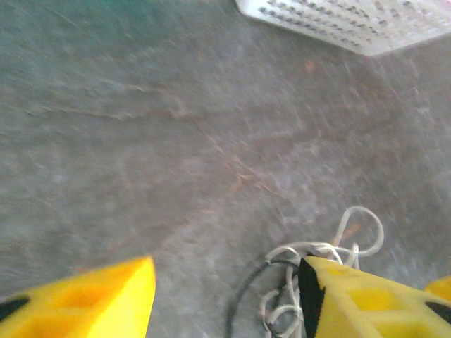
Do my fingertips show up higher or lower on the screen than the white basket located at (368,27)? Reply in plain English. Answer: In the photo, the fingertips appear lower than the white basket located at (368,27).
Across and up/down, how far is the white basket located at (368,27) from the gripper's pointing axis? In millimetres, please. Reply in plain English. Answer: Aligning the claw with the white basket located at (368,27) in gripper coordinates takes 134 mm to the right and 80 mm up.
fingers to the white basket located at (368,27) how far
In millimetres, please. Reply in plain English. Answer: Distance from the claw tips to the white basket located at (368,27) is estimated at 274 mm.
